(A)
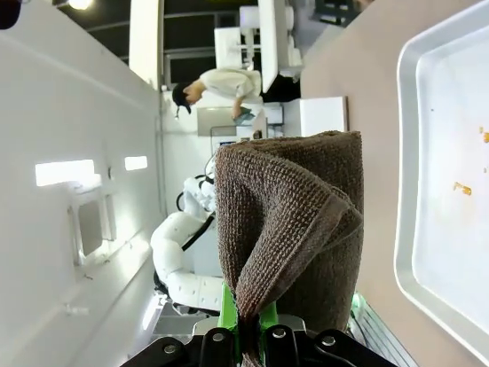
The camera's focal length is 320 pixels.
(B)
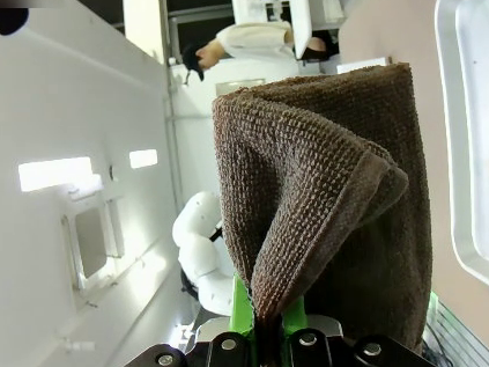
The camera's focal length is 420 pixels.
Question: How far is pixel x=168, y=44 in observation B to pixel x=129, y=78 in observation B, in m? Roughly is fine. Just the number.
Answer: 1.7

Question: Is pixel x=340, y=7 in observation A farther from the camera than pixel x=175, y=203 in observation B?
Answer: No

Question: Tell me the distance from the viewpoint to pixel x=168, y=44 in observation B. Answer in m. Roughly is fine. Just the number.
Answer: 6.1

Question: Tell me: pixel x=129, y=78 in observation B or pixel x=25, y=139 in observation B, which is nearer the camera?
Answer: pixel x=25, y=139 in observation B

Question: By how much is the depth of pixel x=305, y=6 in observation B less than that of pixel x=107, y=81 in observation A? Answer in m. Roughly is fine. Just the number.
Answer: 1.8

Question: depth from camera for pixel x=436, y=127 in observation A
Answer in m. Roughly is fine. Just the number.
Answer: 0.4

